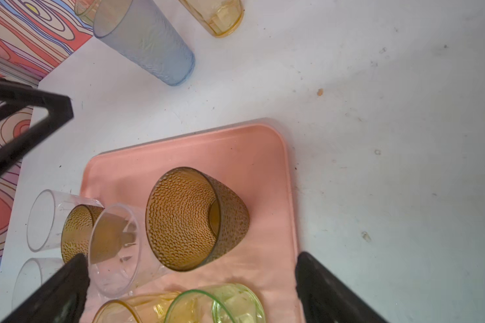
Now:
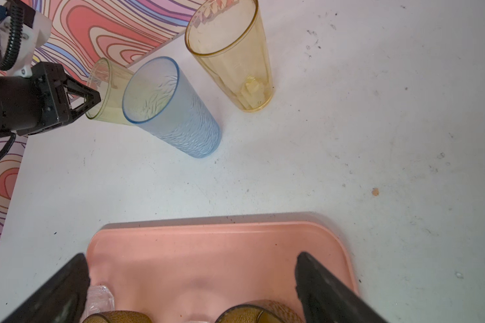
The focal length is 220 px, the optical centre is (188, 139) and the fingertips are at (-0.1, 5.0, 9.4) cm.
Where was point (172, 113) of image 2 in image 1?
[132, 27]
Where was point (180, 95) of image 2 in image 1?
[138, 8]
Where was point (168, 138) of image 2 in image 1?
[140, 60]
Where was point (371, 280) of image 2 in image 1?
[305, 166]
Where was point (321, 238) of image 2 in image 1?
[267, 137]
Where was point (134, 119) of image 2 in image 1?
[99, 35]
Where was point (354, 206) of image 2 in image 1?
[300, 107]
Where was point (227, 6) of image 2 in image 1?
out of view
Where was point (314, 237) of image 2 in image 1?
[262, 138]
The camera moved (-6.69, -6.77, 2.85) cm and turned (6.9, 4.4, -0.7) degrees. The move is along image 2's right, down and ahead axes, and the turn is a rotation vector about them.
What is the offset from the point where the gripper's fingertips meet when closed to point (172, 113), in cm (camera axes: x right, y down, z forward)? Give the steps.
In image 1: (132, 27)
Lens distortion: small, but non-square pixels can throw off triangulation
Depth by eye ≈ 23.4 cm
Right of the camera ≈ -1.6 cm
Down from the camera ≈ -2.6 cm
Offset = (right, down, depth) − fingertips = (-1.6, -2.6, 23.4) − (-0.1, 5.0, 9.4) = (-1.5, -7.6, 14.0) cm
Between the fingers? no
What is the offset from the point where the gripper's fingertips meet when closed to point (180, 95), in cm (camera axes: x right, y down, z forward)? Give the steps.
In image 1: (138, 8)
Lens distortion: small, but non-square pixels can throw off triangulation
Depth by eye ≈ 23.2 cm
Right of the camera ≈ -0.8 cm
Down from the camera ≈ -4.3 cm
Offset = (right, down, depth) − fingertips = (-0.8, -4.3, 23.2) − (-0.1, 5.0, 9.4) = (-0.7, -9.3, 13.8) cm
Between the fingers? no
